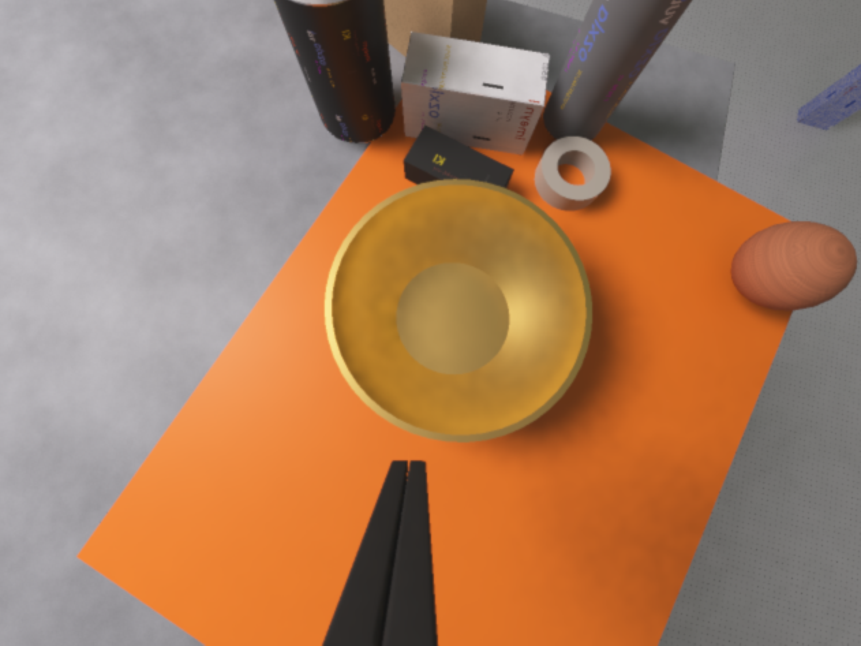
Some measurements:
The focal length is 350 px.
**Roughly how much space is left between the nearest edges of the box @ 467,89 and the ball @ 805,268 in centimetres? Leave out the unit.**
18.7

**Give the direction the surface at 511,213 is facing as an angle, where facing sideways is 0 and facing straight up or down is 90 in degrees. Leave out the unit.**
23

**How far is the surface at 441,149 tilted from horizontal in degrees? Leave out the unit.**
0

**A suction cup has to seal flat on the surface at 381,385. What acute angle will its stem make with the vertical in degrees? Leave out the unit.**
60

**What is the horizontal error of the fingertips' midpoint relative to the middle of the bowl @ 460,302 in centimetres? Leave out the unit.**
8.5

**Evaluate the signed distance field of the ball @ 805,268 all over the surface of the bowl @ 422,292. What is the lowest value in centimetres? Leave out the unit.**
13.9

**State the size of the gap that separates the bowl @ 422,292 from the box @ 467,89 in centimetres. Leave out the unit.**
7.0

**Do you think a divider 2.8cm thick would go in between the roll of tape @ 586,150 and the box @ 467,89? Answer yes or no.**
No

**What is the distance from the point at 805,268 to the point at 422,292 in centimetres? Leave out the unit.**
26.5

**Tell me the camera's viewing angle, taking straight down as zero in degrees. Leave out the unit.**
9

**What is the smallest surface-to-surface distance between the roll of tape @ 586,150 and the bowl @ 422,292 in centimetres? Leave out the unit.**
5.8

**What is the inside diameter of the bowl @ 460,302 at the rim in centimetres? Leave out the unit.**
16.3

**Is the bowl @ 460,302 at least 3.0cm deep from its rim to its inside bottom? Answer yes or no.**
Yes

